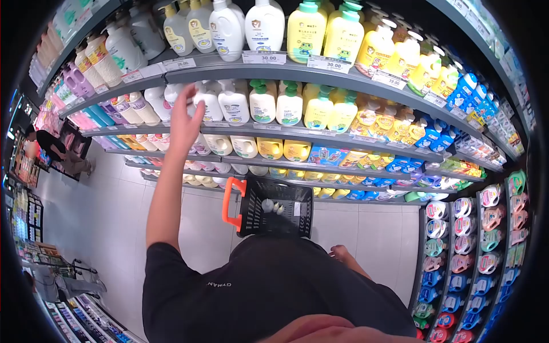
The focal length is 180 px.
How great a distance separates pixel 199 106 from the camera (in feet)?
1.125

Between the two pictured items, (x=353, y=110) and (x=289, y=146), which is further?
(x=289, y=146)

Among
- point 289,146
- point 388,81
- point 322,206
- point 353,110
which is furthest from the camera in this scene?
point 322,206

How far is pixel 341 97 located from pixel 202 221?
5.150ft

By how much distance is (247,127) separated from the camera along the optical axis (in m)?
0.646

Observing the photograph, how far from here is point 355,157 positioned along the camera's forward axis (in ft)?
2.590

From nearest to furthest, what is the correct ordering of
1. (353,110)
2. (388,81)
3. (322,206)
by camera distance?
(388,81)
(353,110)
(322,206)

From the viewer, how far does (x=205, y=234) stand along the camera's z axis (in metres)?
1.443

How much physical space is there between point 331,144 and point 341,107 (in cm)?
23.1

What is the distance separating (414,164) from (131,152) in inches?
77.09

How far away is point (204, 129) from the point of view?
2.096ft

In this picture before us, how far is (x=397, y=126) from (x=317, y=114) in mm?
327

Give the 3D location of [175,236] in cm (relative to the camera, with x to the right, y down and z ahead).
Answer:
(-24.4, 16.8, 37.3)

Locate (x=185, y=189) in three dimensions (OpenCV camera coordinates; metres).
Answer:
(-0.909, 0.211, 1.684)

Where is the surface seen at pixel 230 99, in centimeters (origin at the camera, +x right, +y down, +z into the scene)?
(-13.2, -22.2, 51.2)

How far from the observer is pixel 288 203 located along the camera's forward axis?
1571mm

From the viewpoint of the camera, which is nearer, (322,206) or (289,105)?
(289,105)

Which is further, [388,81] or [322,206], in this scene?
[322,206]

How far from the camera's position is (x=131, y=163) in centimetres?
137.5

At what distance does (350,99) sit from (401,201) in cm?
175.6

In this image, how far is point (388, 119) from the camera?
0.515 metres

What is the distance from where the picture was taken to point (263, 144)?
2.652 feet

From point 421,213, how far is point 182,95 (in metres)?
2.462
